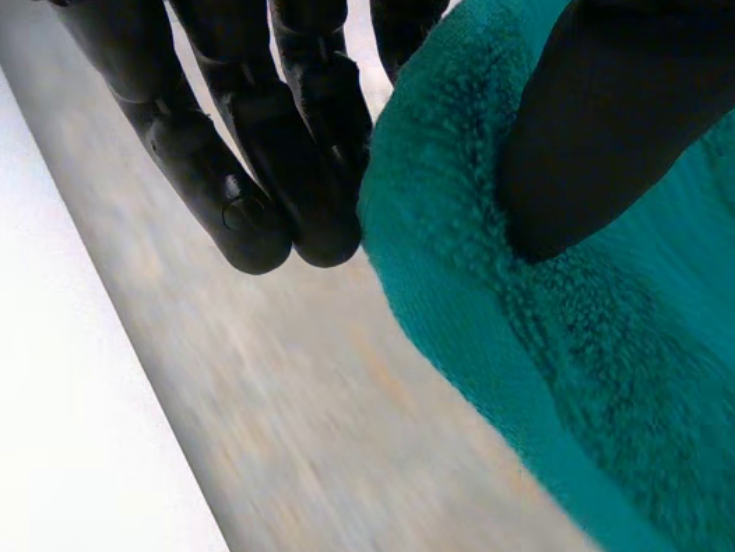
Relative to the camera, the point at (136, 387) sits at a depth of 63.2 cm.
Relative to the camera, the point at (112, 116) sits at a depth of 76.9 cm.
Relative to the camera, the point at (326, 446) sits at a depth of 54.3 cm.
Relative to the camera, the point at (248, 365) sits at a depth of 60.0 cm.
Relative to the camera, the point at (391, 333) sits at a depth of 54.9 cm.
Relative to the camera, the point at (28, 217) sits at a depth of 68.4 cm.
